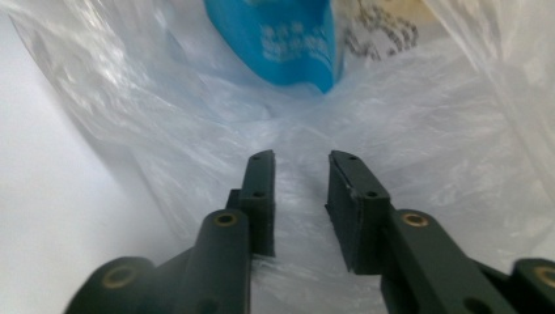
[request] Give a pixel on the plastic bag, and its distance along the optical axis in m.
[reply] 162,85, 0.16 meters
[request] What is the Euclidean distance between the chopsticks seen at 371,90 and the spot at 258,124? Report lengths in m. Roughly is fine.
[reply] not in view
